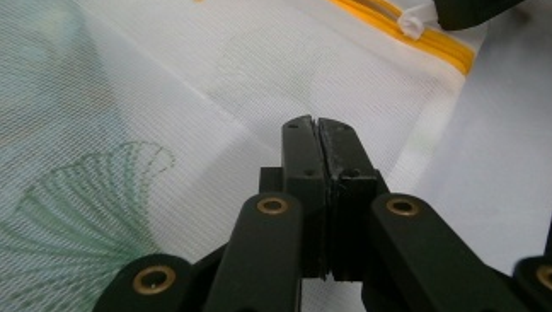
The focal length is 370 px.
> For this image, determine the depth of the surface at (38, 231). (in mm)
86
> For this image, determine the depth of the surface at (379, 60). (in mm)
139
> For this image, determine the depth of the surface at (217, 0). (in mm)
129
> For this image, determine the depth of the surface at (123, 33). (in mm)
114
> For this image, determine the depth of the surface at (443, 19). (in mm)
138
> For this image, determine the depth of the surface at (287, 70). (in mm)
126
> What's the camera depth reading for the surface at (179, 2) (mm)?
124
